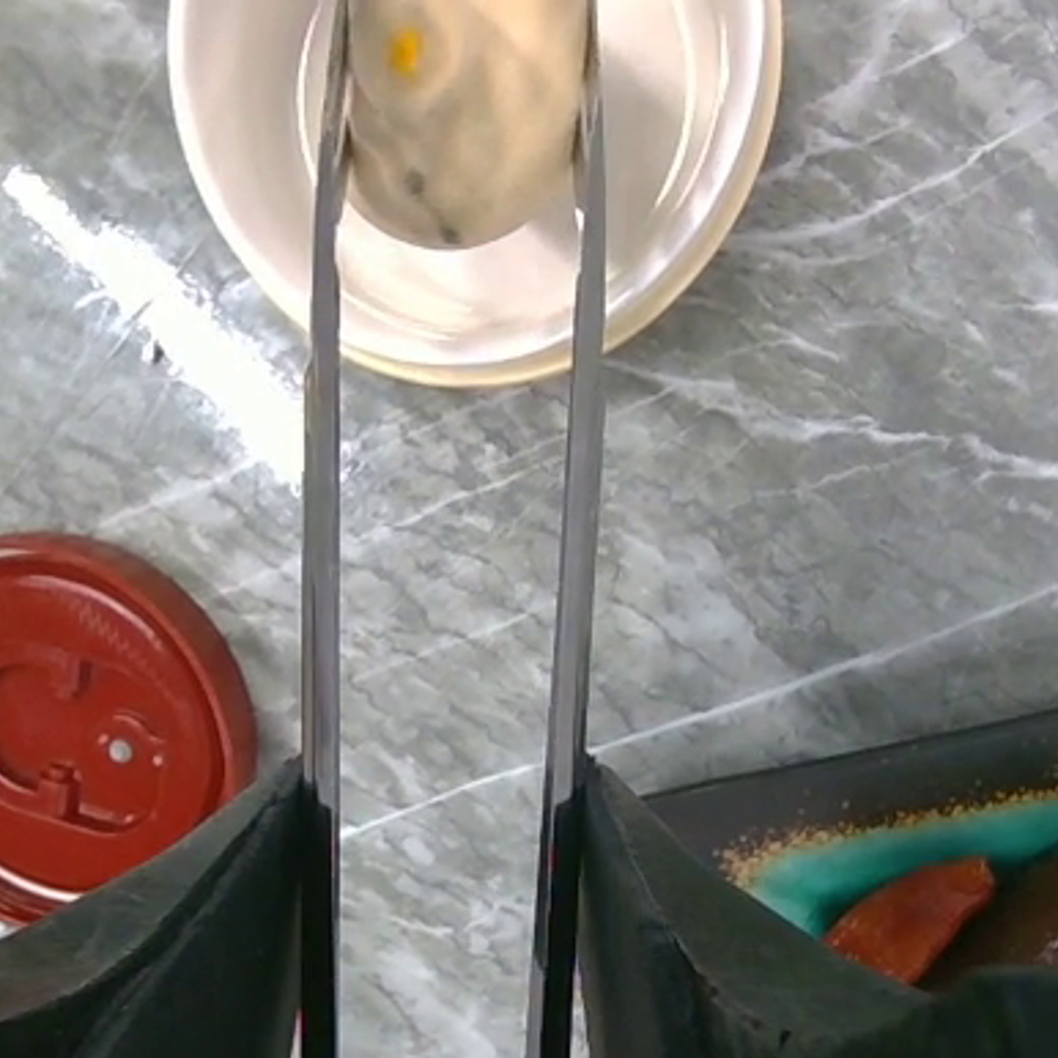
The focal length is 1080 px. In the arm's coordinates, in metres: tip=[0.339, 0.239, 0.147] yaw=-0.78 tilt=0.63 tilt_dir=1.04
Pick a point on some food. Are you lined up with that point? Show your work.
Food: at (464, 83)
Going straight down, the gripper lands at: (558, 587)
Gap right in the image ≈ 0.003 m
Gap up in the image ≈ 0.090 m
Image right, in the arm's axes = (cos(yaw), sin(yaw)) = (cos(-0.78), sin(-0.78)) = (0.711, -0.703)
Image up, in the arm's axes = (-sin(yaw), cos(yaw)) = (0.703, 0.711)
Move = gap right · image right + gap up · image up = 0.003 · (0.711, -0.703) + 0.090 · (0.703, 0.711) = (0.065, 0.062) m
Target = tip + move = (0.339, 0.239) + (0.065, 0.062) = (0.404, 0.301) m
Length of the move = √(0.065² + 0.062²) = 0.090 m
Lined up (within 0.02 m)? 0.090 ≥ 0.02, so no
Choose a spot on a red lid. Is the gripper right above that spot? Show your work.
Red lid: at (50, 714)
Going straight down, the gripper lands at: (558, 587)
Gap right in the image ≈ -0.144 m
Gap up in the image ≈ -0.040 m
Image right, in the arm's axes = (cos(yaw), sin(yaw)) = (cos(-0.78), sin(-0.78)) = (0.711, -0.703)
Image up, in the arm's axes = (-sin(yaw), cos(yaw)) = (0.703, 0.711)
Move = gap right · image right + gap up · image up = -0.144 · (0.711, -0.703) + (-0.040) · (0.703, 0.711) = (-0.131, 0.073) m
Target = tip + move = (0.339, 0.239) + (-0.131, 0.073) = (0.208, 0.312) m
Length of the move = √((-0.131)² + 0.073²) = 0.150 m
Lined up (within 0.02 m)? 0.150 ≥ 0.02, so no
